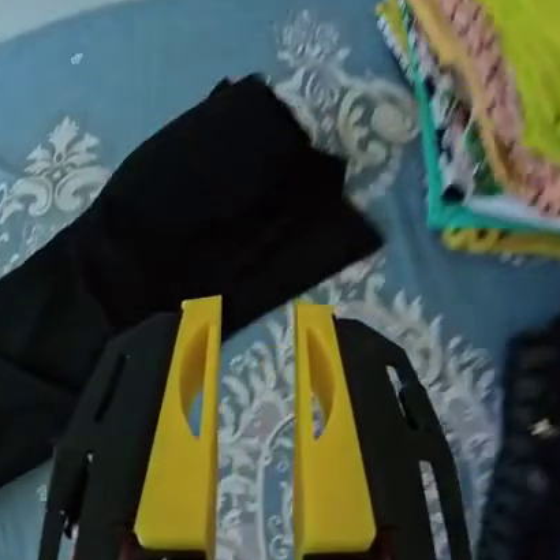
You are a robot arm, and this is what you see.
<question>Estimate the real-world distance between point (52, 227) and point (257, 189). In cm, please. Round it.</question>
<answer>Around 27 centimeters.</answer>
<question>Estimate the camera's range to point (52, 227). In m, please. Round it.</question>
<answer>0.43 meters, roughly.</answer>
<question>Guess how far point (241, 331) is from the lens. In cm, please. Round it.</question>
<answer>37 centimeters.</answer>
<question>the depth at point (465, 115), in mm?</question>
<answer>262 millimeters.</answer>
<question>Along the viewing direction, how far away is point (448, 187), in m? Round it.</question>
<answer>I'd say 0.31 meters.</answer>
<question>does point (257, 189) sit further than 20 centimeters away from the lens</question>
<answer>Yes</answer>
